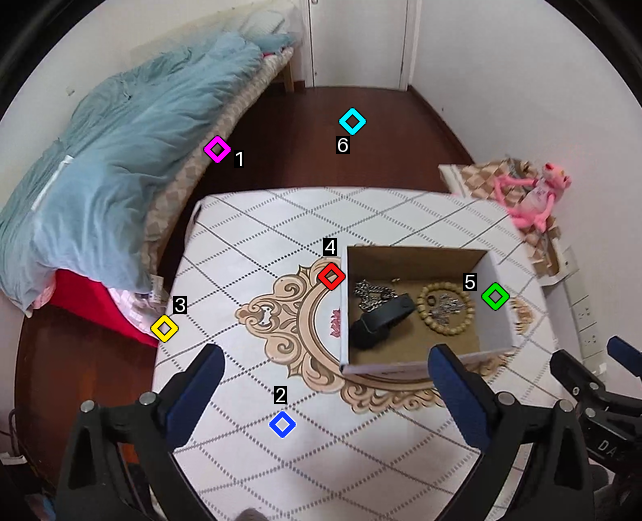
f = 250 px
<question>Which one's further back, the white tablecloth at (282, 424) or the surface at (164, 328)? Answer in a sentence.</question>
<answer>From the camera's viewpoint, the farther of the white tablecloth at (282, 424) and the surface at (164, 328) is the surface at (164, 328).</answer>
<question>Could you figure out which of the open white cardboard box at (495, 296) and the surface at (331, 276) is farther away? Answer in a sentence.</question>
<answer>Of the open white cardboard box at (495, 296) and the surface at (331, 276), the camera is farther from the surface at (331, 276).</answer>
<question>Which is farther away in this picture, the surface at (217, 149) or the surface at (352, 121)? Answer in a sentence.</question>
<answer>Between the surface at (217, 149) and the surface at (352, 121), the more distant from the lens is the surface at (352, 121).</answer>
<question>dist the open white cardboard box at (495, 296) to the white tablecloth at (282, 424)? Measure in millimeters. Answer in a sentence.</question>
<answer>distance from the open white cardboard box at (495, 296) to the white tablecloth at (282, 424) is roughly 274 mm</answer>
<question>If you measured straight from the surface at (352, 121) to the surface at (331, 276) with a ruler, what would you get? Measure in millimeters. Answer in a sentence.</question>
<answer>A string stretched from the surface at (352, 121) to the surface at (331, 276) would measure 1476 mm.</answer>
